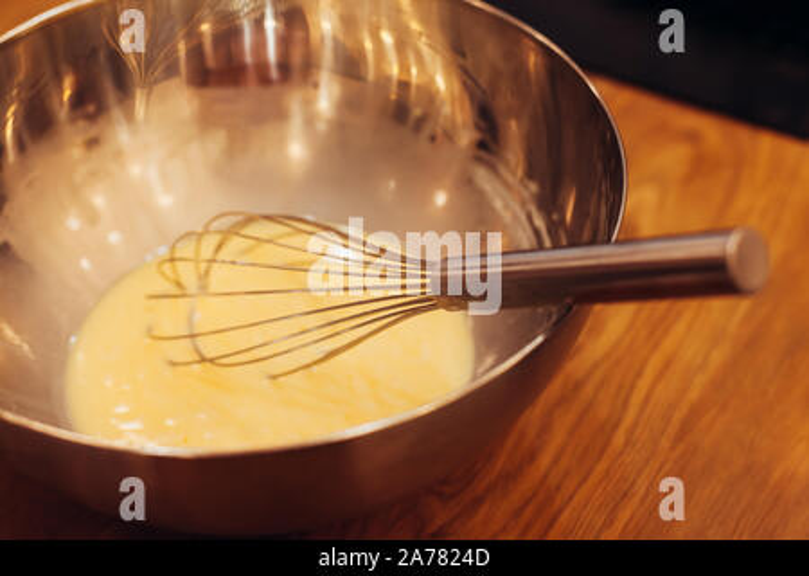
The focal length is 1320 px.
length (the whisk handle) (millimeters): 105
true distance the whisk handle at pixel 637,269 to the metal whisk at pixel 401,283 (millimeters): 158
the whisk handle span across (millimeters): 20
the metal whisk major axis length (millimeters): 280
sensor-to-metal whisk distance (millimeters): 599
